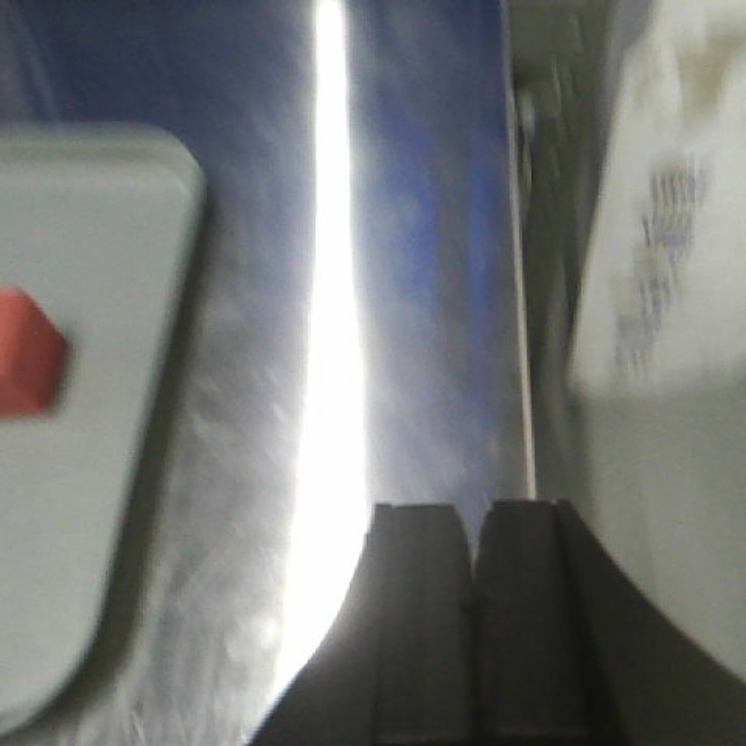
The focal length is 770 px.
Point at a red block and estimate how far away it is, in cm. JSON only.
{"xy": [8, 355], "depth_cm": 25.0}
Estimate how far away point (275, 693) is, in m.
0.24
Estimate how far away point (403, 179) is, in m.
0.35
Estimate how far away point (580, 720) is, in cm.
7.6
